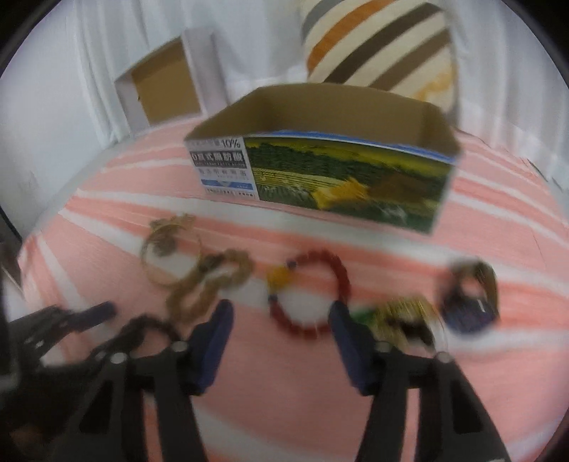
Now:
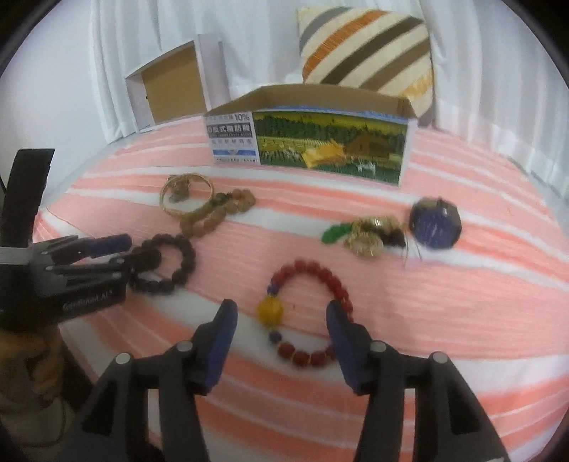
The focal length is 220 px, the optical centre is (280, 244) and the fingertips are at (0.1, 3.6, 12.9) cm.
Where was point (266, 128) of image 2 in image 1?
[264, 158]
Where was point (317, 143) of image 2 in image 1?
[331, 181]
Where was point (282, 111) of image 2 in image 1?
[284, 138]
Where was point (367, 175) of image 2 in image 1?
[394, 222]
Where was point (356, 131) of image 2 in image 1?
[386, 169]
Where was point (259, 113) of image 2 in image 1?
[253, 140]
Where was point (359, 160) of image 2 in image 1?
[385, 204]
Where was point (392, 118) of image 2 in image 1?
[431, 154]
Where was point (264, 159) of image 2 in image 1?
[263, 194]
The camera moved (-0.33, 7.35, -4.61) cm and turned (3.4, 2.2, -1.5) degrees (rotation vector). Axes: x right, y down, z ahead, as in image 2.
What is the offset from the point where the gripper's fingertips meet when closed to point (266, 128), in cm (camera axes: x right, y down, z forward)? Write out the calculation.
Same point in image 1: (264, 158)
Lens distortion: too large to triangulate
Depth by eye ~ 23.9 cm
Right of the camera ~ -1.7 cm
Down from the camera ~ -14.1 cm
From the fingertips = (right, down, depth) - fingertips = (-1.7, -14.1, 23.9) - (0.1, 3.6, 12.9) = (-1.8, -17.7, 11.0) cm
Between the fingers? no
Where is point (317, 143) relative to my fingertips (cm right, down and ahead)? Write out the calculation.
Same point in image 1: (331, 181)
Lens distortion: too large to triangulate
Depth by eye ~ 23.1 cm
Right of the camera ~ 4.2 cm
Down from the camera ~ -11.6 cm
From the fingertips = (right, down, depth) - fingertips = (4.2, -11.6, 23.1) - (0.1, 3.6, 12.9) = (4.1, -15.2, 10.2) cm
Between the fingers? no
